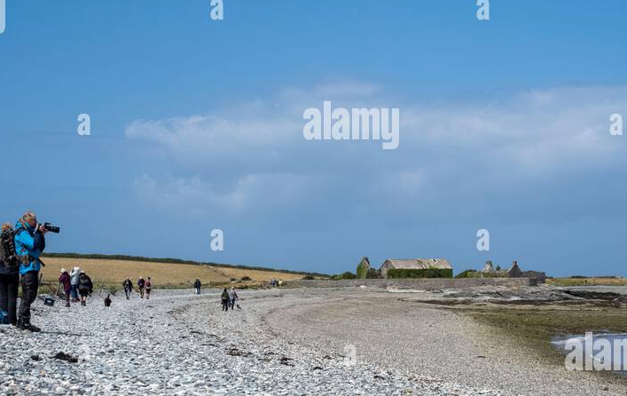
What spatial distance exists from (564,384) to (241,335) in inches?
550

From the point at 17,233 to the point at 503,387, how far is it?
14624 millimetres

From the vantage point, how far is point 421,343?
34257 millimetres

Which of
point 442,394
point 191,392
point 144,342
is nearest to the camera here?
point 191,392

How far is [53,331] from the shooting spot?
25.1m

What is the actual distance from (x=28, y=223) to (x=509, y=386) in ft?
48.1

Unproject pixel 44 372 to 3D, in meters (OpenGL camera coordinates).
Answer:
(-5.34, -3.47, -15.44)

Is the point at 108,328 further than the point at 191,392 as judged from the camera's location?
Yes

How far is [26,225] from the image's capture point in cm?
2220

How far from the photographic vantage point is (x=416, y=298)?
252 feet

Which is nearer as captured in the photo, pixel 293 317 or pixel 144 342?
pixel 144 342

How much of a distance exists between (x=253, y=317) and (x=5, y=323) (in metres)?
21.8

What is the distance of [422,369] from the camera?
24.6 metres

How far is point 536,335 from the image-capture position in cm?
3964

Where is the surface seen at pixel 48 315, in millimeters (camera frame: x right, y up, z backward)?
(-11266, -4987, -32883)

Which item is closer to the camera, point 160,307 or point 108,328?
point 108,328

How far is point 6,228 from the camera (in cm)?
2163

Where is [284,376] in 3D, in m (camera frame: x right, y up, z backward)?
(-0.70, -4.37, -18.78)

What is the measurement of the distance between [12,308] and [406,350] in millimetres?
15274

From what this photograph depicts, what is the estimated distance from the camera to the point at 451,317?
169 feet

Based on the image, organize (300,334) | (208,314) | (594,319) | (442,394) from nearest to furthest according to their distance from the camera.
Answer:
(442,394) → (300,334) → (208,314) → (594,319)

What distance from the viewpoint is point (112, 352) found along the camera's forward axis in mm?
20663

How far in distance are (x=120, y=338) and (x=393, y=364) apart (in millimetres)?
9105
